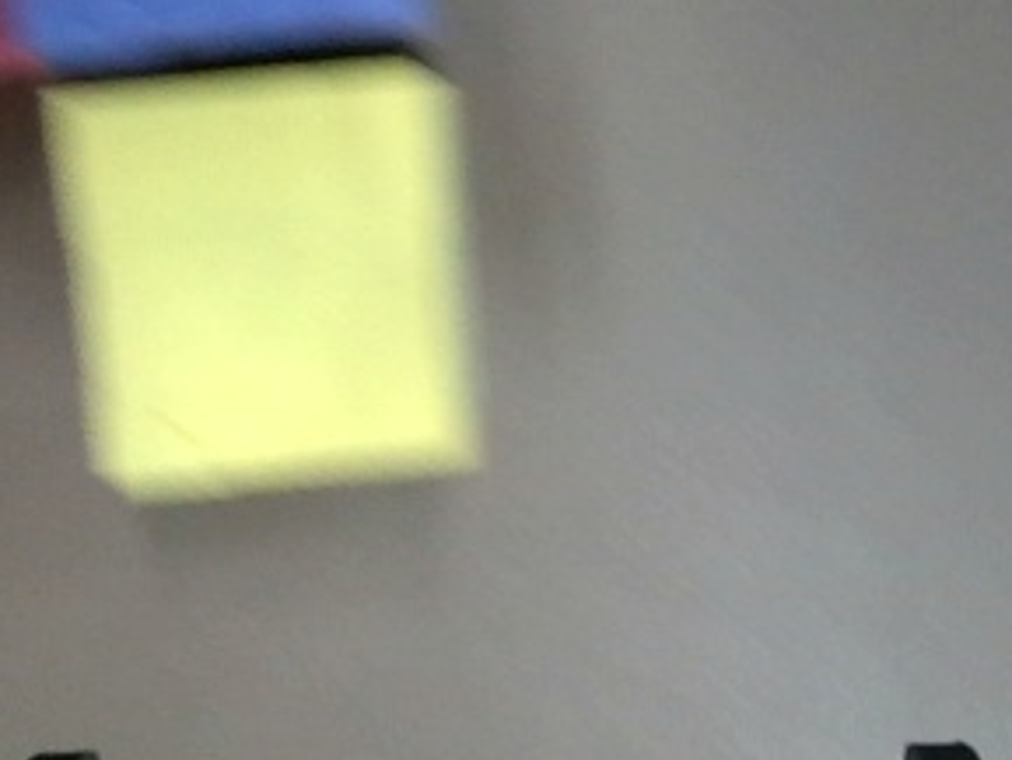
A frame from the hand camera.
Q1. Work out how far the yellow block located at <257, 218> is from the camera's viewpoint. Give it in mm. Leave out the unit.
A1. 218

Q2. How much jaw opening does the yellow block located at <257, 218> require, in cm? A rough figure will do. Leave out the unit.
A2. 6

